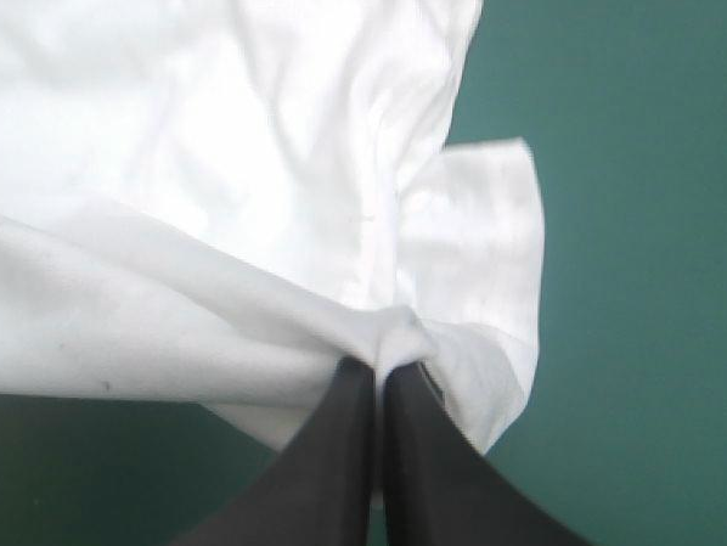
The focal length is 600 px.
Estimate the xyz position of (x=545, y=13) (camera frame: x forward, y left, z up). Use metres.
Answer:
(0.271, -0.083, 0.119)

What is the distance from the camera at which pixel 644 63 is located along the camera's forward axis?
0.877 feet

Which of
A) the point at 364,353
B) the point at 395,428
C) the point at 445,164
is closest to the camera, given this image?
the point at 395,428

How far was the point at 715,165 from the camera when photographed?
26.3cm

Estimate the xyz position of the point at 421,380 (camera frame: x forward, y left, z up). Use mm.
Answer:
(107, -10, -19)

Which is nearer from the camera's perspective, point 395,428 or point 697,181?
point 395,428

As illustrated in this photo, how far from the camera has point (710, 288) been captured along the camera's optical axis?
26.0 cm

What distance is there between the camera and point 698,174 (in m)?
0.263

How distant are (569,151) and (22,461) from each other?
0.276 m

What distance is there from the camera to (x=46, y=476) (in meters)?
0.268

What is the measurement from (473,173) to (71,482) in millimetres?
218

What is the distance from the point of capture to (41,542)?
0.267 m

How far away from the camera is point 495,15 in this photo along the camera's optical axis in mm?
276

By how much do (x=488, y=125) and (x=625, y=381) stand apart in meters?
0.127

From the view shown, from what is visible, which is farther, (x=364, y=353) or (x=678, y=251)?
(x=678, y=251)

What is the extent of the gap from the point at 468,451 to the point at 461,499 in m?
0.013

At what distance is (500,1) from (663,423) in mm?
201

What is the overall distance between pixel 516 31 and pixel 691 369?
0.551 feet

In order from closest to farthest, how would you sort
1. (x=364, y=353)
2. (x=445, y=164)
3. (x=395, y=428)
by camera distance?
(x=395, y=428) → (x=364, y=353) → (x=445, y=164)

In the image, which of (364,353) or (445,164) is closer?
(364,353)

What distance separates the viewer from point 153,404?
265 mm

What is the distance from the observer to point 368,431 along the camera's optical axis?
99mm

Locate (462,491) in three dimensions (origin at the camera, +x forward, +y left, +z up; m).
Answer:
(0.075, -0.012, -0.027)
